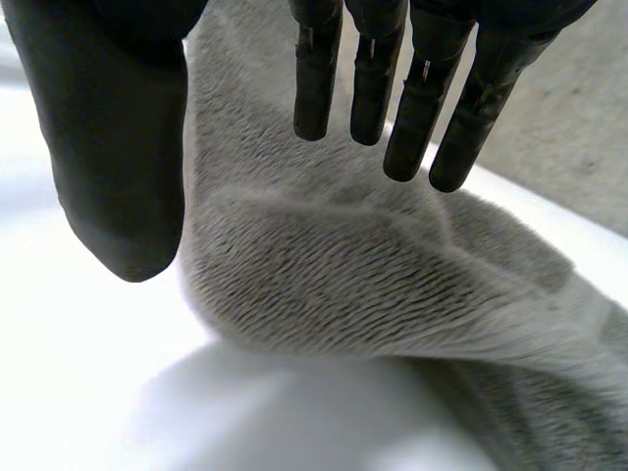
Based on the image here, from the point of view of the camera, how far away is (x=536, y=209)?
2.001 feet

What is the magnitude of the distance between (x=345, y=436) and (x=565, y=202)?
0.602 metres

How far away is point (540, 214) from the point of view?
0.595 m

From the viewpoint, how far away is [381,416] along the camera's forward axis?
25.2 centimetres

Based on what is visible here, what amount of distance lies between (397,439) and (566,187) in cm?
58.2

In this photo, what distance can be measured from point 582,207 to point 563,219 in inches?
2.33

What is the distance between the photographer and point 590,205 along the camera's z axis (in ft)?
2.048

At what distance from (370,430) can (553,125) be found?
61.4 centimetres

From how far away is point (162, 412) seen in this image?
22.6 centimetres

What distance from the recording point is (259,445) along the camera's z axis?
22.2cm

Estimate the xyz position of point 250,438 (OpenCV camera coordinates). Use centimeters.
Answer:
(-3.5, 12.0, 22.5)

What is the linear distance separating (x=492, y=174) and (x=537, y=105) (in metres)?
0.131

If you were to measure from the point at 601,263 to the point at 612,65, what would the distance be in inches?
11.99

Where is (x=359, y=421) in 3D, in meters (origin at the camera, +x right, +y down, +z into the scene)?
(0.031, 0.121, 0.246)

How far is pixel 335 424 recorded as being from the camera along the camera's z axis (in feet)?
0.792

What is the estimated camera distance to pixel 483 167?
712 millimetres

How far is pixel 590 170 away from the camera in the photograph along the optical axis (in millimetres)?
615

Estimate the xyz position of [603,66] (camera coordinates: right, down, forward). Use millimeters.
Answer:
(443, -251, 578)
